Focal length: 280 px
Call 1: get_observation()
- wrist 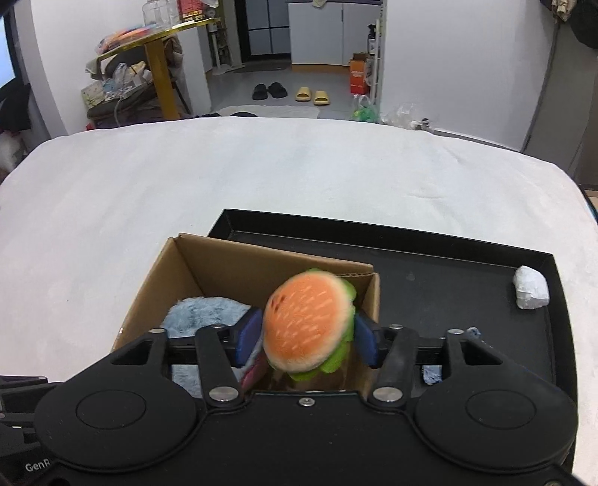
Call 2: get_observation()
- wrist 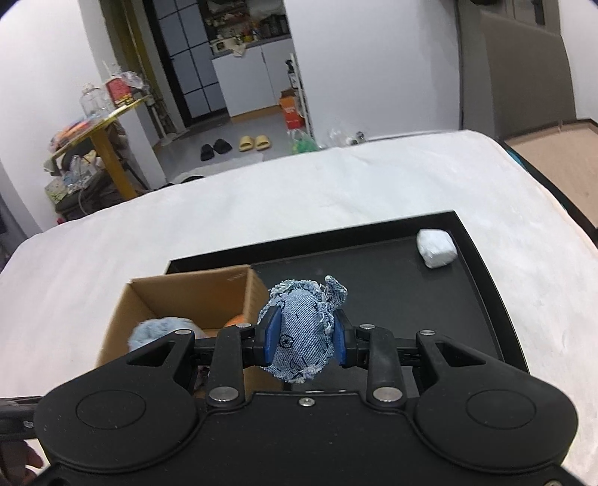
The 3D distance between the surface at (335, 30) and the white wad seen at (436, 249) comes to 134 cm.
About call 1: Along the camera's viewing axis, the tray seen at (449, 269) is 28 cm out.
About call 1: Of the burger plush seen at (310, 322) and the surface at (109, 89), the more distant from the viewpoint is the surface at (109, 89).
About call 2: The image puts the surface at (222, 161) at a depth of 186 cm.
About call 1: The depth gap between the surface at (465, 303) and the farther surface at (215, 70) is 218 cm.
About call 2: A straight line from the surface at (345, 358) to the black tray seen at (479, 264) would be 26 cm long.
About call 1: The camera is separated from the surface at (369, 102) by 125 cm.
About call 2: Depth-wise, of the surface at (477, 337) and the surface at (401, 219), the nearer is the surface at (477, 337).
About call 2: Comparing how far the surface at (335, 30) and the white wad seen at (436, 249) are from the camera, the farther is the surface at (335, 30).
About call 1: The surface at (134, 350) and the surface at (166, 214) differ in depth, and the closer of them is the surface at (134, 350).
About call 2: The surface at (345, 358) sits 10 cm from the camera.
